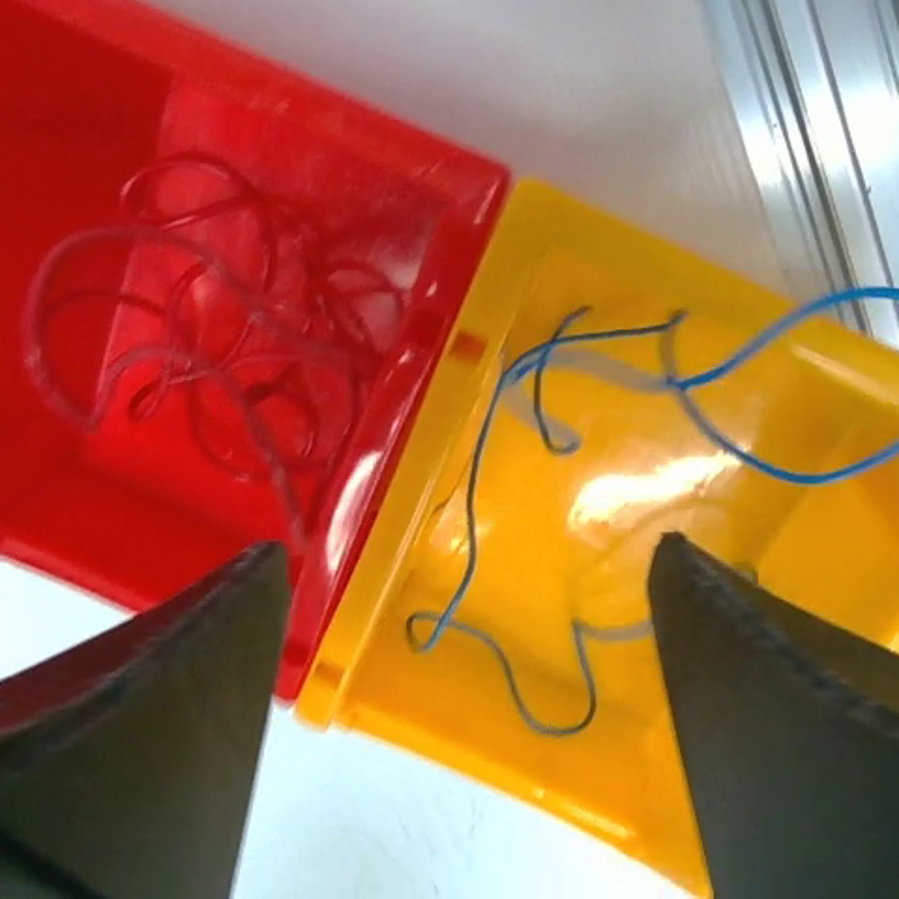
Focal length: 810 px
(1) How far to the side of the end effector does the red tray at (73, 98) lie?
Solution: Left 9.5 cm
(2) How far do the fingertips need to slide left or right to match up with the yellow bin at (879, 547)?
Solution: Right 9.6 cm
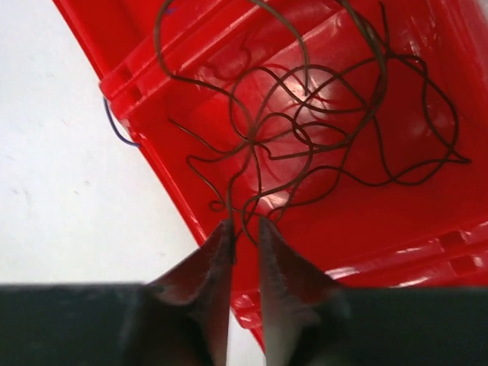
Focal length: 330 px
(3) How far to the side of the end effector does the red tray at (470, 229) lie?
Solution: Right 8.1 cm
